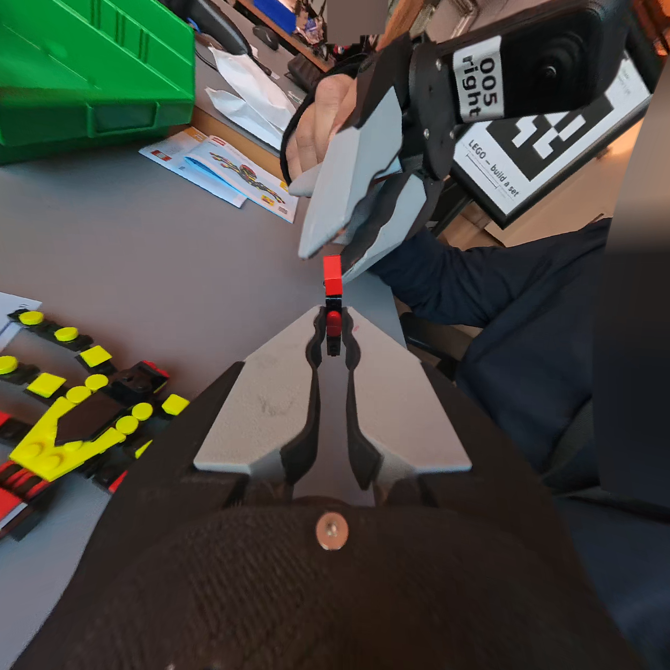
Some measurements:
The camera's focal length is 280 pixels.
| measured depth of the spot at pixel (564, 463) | 24.3 cm |
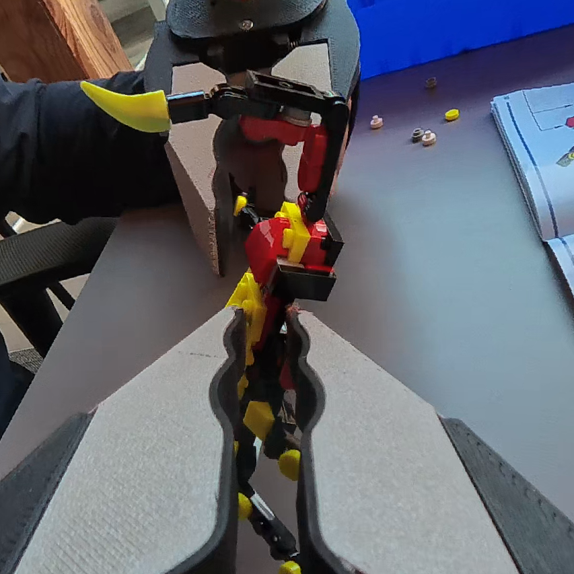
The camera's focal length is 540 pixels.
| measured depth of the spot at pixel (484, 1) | 40.0 cm |
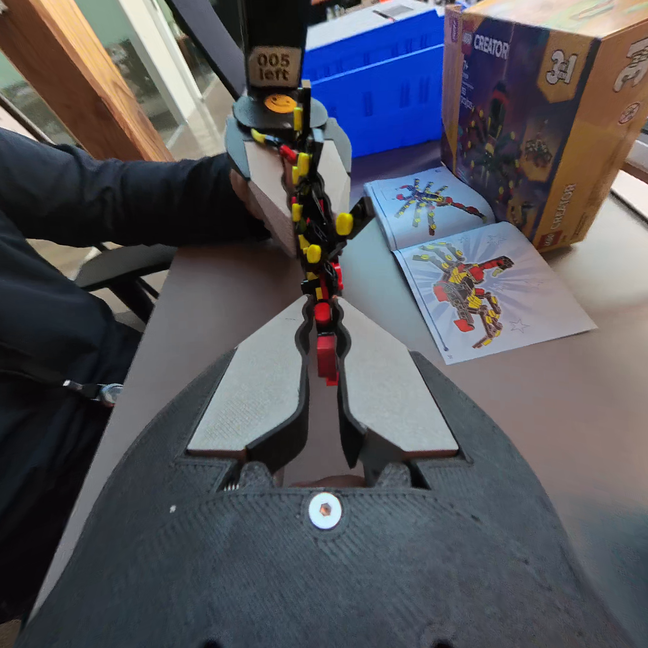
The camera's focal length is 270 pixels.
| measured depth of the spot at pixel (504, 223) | 24.7 cm |
